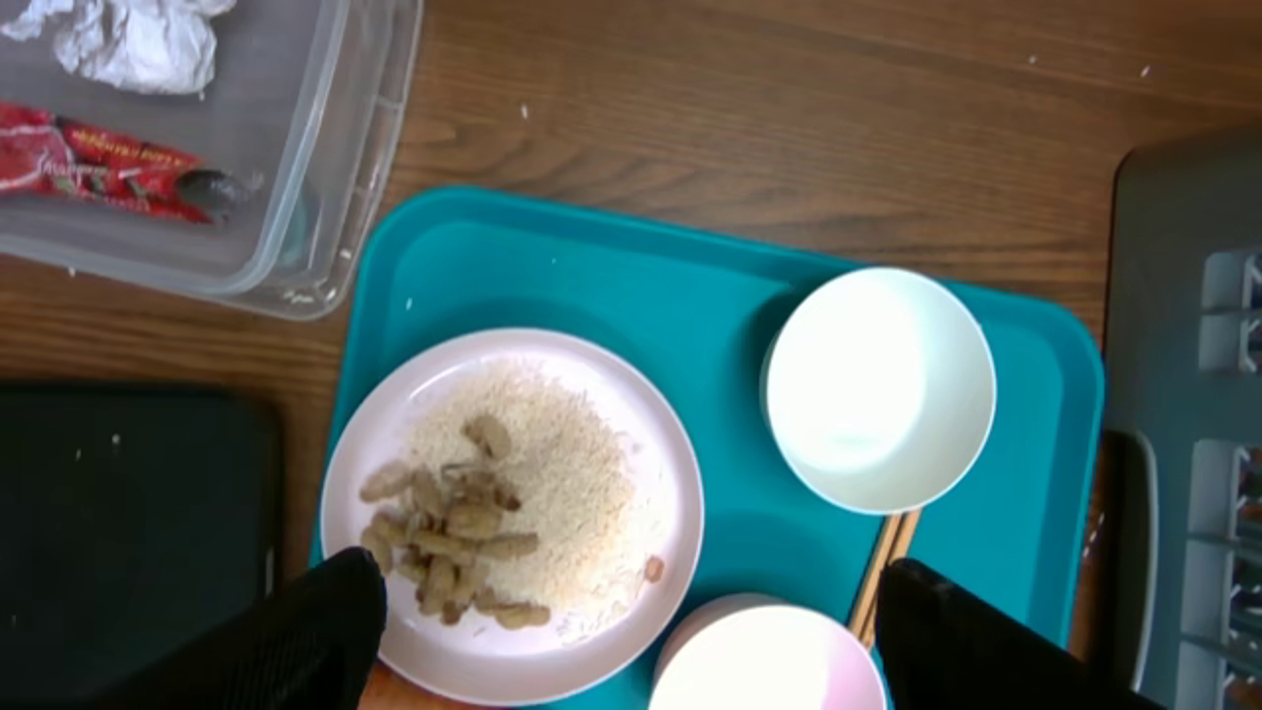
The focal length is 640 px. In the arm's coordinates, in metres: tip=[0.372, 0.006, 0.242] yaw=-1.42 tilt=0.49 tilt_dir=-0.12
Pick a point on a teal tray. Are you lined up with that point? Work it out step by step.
Teal tray: pixel (484, 259)
Spot straight below the gripper: (565, 430)
Gap right in the image ≈ -0.042 m
Gap up in the image ≈ 0.088 m
Image right, in the arm's axes = (cos(yaw), sin(yaw)) = (cos(-1.42), sin(-1.42)) = (0.150, -0.989)
Image up, in the arm's axes = (-sin(yaw), cos(yaw)) = (0.989, 0.150)
Move = gap right × image right + gap up × image up = -0.042 × (0.150, -0.989) + 0.088 × (0.989, 0.150) = (0.081, 0.055) m
Goal = tip + move = (0.372, 0.006) + (0.081, 0.055) = (0.453, 0.061) m
Distance to move = √(0.081² + 0.055²) = 0.098 m
Lined up (within 0.02 m)? 0.098 ≥ 0.02, so no
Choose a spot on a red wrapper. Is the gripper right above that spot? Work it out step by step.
Red wrapper: pixel (68, 158)
Spot straight below the gripper: (565, 430)
Gap right in the image ≈ -0.213 m
Gap up in the image ≈ 0.119 m
Image right, in the arm's axes = (cos(yaw), sin(yaw)) = (cos(-1.42), sin(-1.42)) = (0.150, -0.989)
Image up, in the arm's axes = (-sin(yaw), cos(yaw)) = (0.989, 0.150)
Move = gap right × image right + gap up × image up = -0.213 × (0.150, -0.989) + 0.119 × (0.989, 0.150) = (0.086, 0.229) m
Goal = tip + move = (0.372, 0.006) + (0.086, 0.229) = (0.458, 0.235) m
Distance to move = √(0.086² + 0.229²) = 0.245 m
Lined up (within 0.02 m)? 0.245 ≥ 0.02, so no
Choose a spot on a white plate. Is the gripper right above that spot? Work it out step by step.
White plate: pixel (484, 663)
Spot straight below the gripper: (565, 430)
Gap right in the image ≈ -0.040 m
Gap up in the image ≈ -0.119 m
Image right, in the arm's axes = (cos(yaw), sin(yaw)) = (cos(-1.42), sin(-1.42)) = (0.150, -0.989)
Image up, in the arm's axes = (-sin(yaw), cos(yaw)) = (0.989, 0.150)
Move = gap right × image right + gap up × image up = -0.040 × (0.150, -0.989) + (-0.119) × (0.989, 0.150) = (-0.124, 0.022) m
Goal = tip + move = (0.372, 0.006) + (-0.124, 0.022) = (0.248, 0.028) m
Distance to move = √((-0.124)² + 0.022²) = 0.126 m
Lined up (within 0.02 m)? 0.126 ≥ 0.02, so no
